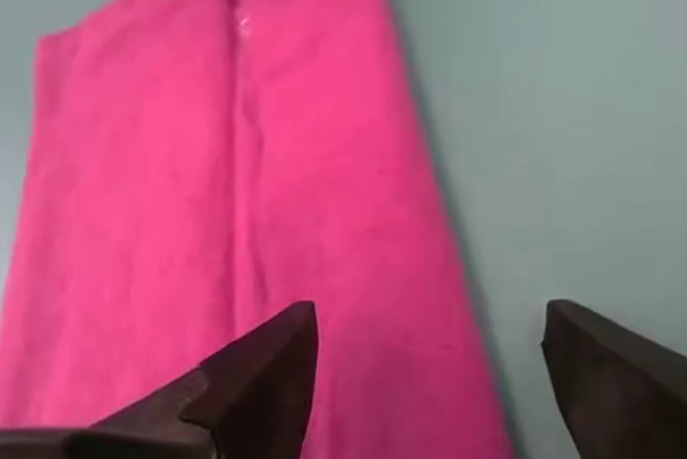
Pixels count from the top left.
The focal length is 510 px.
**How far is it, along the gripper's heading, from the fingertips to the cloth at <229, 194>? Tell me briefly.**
That'd be 2.1 inches.

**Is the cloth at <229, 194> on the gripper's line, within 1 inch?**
no

